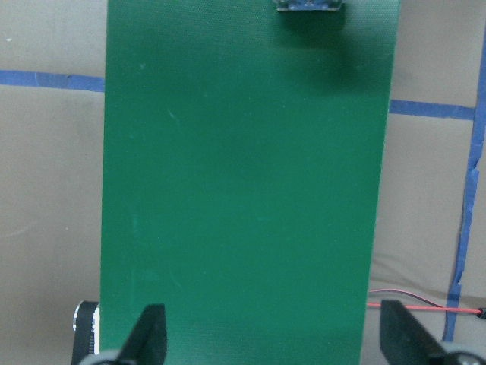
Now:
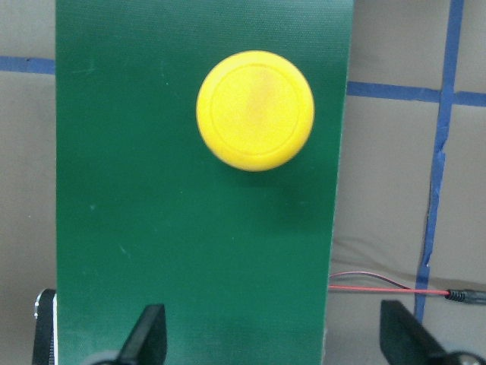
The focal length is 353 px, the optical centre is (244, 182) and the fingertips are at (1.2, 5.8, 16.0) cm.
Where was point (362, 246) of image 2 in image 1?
[393, 263]
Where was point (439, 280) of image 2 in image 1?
[470, 298]
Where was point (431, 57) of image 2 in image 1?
[466, 75]
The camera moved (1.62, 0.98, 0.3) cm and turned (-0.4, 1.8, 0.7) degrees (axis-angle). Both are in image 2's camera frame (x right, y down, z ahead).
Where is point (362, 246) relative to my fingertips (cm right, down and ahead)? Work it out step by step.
Same point in image 1: (393, 263)
Lens distortion: small
Without the rotation = (393, 263) rotated by (0.4, -1.8, -0.7) degrees = (381, 258)
Parallax in x = 381 - 362 = 19 px
Pixels from centre = 381 - 244 = 137 px
Depth = (focal length * move right - pixels from centre * move ahead) / parallax = (353 * 1.62 - 137 * 0.3) / 19 = (571.86 - 41.1) / 19 = 530.76 / 19 = 27.9 cm
Right of the camera = (x - centre x) * depth / focal length = (362 - 244) * 27.9 / 353 = 9.3 cm
Down from the camera = (y - centre y) * depth / focal length = (246 - 182) * 27.9 / 353 = 5.1 cm
Offset = (right, down, depth) - fingertips = (9.3, 5.1, 27.9) - (1.2, 5.8, 16.0) = (8.1, -0.7, 11.9) cm
If I closed now, would that point be between the fingertips? no
